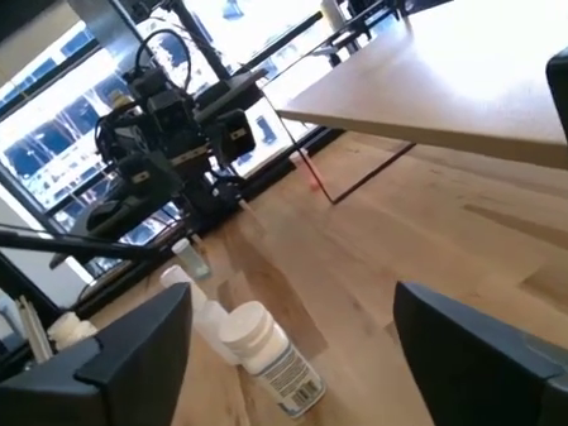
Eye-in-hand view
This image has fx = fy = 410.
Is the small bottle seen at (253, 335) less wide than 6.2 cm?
Yes

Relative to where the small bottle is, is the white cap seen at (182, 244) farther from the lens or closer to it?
Farther

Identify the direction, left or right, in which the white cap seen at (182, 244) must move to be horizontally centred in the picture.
Right

